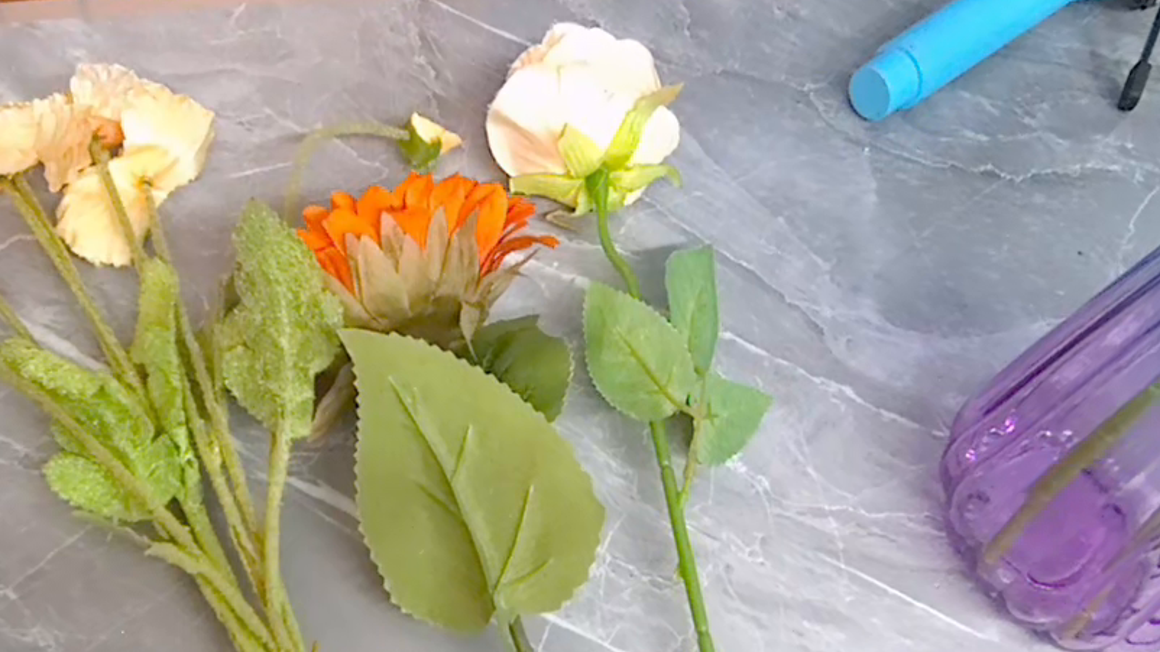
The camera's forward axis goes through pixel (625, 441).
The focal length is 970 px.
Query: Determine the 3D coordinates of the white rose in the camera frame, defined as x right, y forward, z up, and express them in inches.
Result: (-0.4, 14.8, 5.1)
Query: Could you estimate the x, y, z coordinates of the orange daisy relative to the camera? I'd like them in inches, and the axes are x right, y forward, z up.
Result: (-2.2, 11.8, 2.1)
